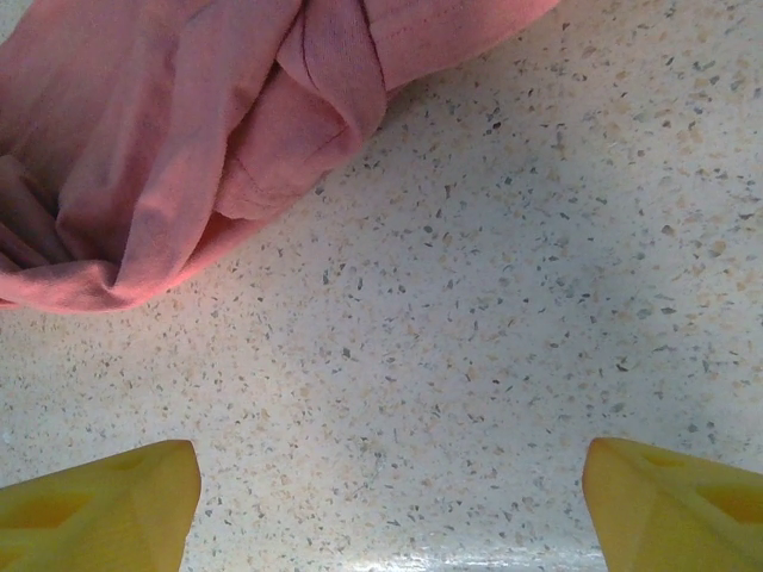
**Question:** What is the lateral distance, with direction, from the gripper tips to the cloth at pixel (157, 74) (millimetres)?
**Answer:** For the cloth at pixel (157, 74): 99 mm to the left.

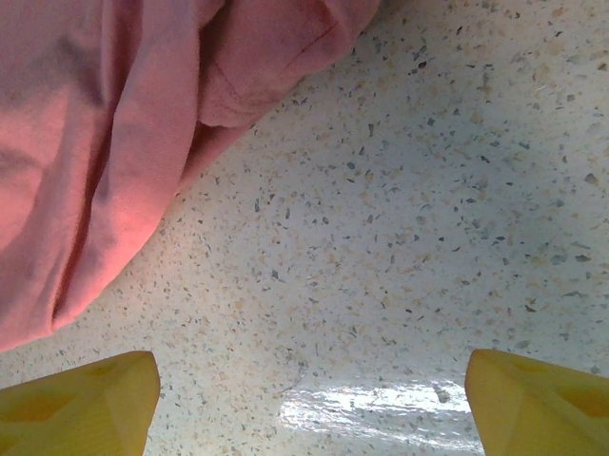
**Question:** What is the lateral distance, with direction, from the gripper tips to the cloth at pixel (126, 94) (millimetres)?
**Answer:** For the cloth at pixel (126, 94): 72 mm to the left.

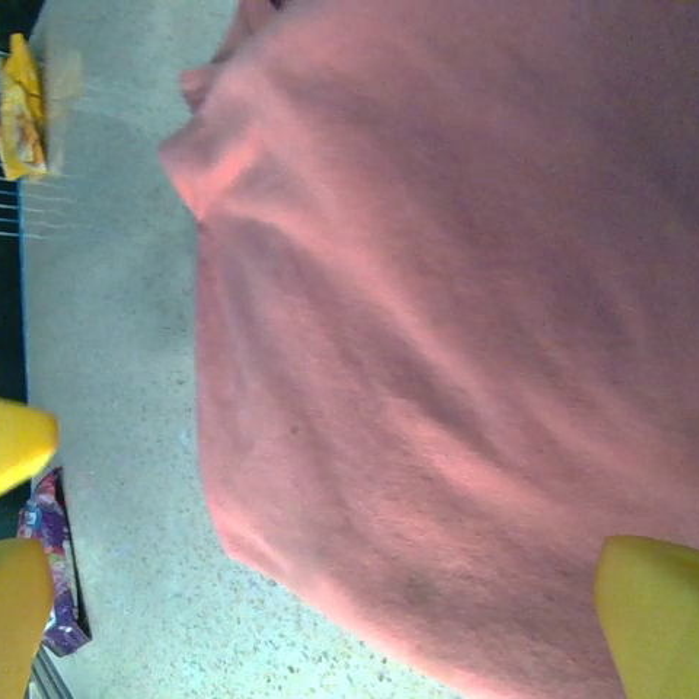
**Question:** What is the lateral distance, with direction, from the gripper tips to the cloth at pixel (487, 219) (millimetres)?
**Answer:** For the cloth at pixel (487, 219): 44 mm to the right.

